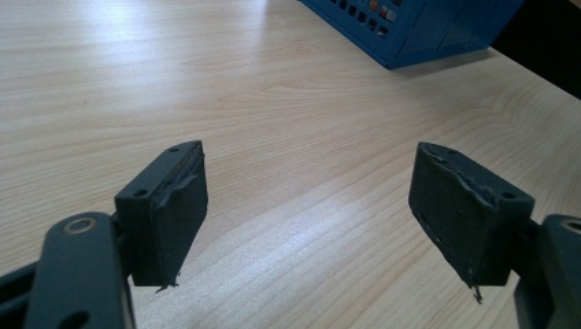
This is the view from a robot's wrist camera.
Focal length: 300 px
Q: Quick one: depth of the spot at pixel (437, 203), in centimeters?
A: 9
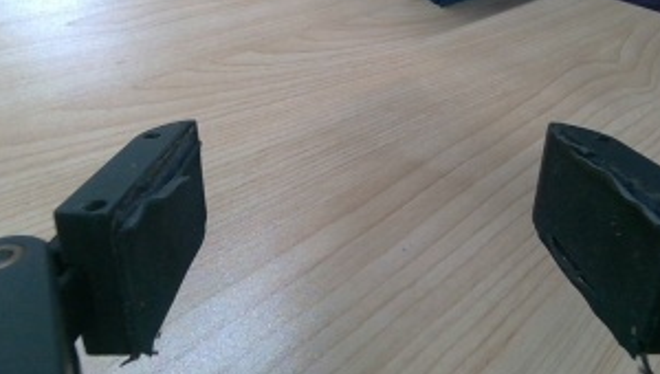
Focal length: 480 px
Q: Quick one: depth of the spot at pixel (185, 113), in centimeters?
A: 21
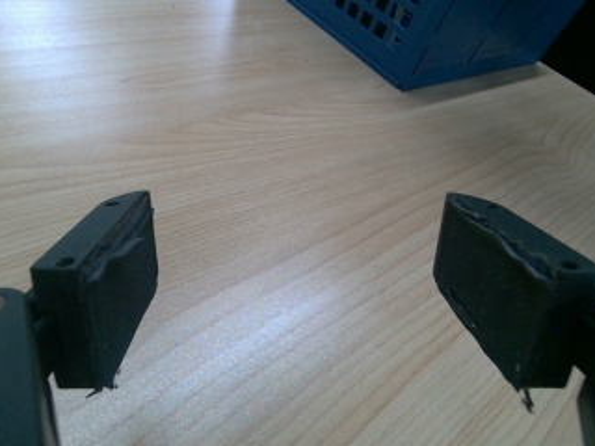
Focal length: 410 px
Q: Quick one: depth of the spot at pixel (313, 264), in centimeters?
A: 20
